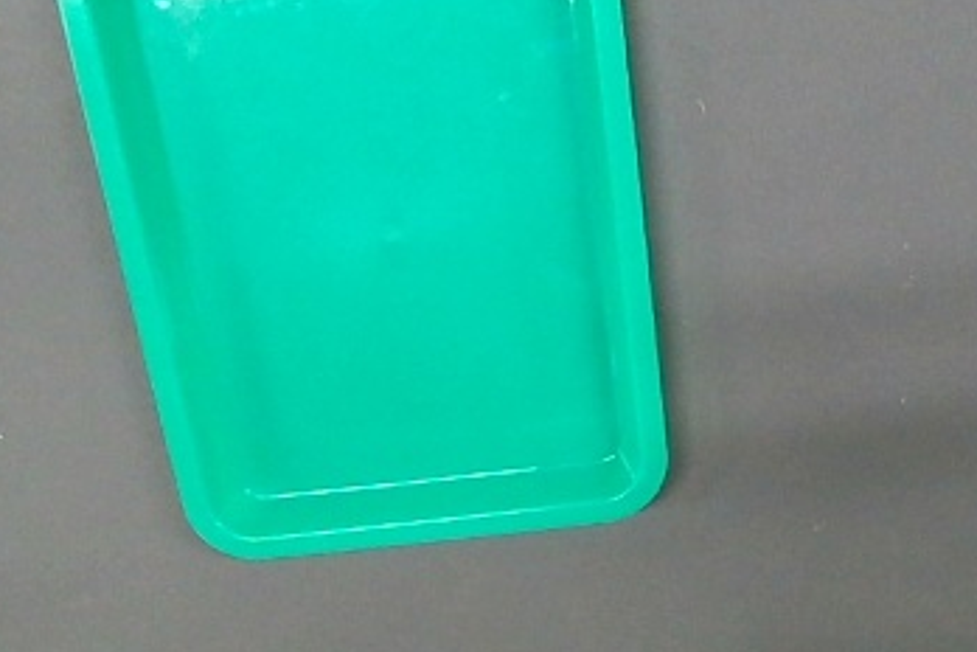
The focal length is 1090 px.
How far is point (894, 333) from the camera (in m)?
0.59
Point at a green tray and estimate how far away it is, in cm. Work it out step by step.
Location: (357, 88)
Endpoints: (119, 249), (637, 184)
Size in the image = √((637 - 119)² + (249 - 184)²) = 522 px
Real size ≈ 26.6 cm
Depth = focal length · real size / size in the image = 1090 · 26.6 / 522 = 55.5 cm
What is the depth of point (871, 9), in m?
0.54
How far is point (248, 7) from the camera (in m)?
0.54
